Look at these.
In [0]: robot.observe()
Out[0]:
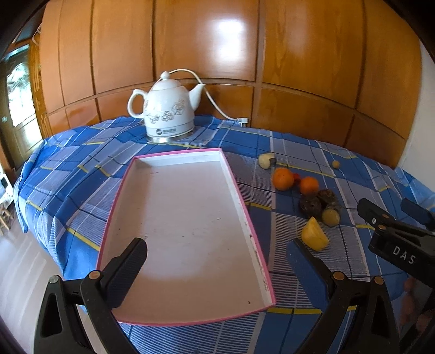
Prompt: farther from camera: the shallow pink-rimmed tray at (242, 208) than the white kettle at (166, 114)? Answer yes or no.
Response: no

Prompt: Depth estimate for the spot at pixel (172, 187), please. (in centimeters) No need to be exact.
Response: 29 cm

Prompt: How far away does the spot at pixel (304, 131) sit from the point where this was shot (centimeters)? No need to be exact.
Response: 53 cm

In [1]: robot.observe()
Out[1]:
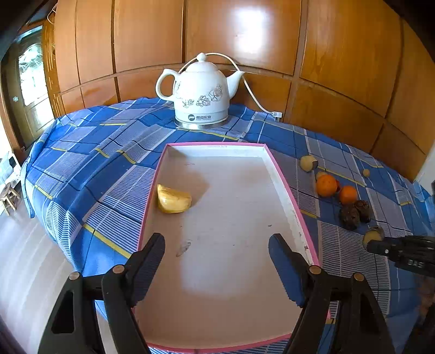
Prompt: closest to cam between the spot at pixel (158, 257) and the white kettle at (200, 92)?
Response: the spot at pixel (158, 257)

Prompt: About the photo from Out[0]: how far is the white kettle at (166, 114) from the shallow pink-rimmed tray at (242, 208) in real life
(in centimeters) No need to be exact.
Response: 32 cm

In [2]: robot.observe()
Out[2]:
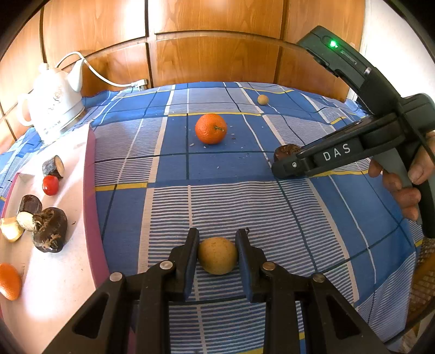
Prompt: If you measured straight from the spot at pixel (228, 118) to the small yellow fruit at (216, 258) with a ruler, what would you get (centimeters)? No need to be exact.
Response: 23 cm

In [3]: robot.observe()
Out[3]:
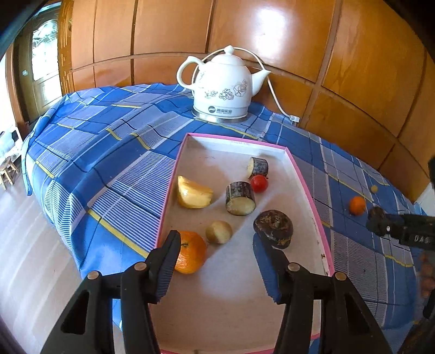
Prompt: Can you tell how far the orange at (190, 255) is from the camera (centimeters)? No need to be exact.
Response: 14 cm

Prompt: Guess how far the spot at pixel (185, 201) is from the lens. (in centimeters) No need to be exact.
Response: 19 cm

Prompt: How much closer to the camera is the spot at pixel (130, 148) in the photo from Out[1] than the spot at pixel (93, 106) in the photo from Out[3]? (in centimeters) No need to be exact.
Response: 13 cm

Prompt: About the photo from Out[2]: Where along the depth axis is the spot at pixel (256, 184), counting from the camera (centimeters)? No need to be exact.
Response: 17 cm

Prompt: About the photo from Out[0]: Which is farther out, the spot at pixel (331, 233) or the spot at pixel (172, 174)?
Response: the spot at pixel (172, 174)

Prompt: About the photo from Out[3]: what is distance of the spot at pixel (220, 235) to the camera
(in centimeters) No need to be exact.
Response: 17 cm

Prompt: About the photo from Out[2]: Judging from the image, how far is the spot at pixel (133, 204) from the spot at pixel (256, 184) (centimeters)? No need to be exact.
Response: 12 cm

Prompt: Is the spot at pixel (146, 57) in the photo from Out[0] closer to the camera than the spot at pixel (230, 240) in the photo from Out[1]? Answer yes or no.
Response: no

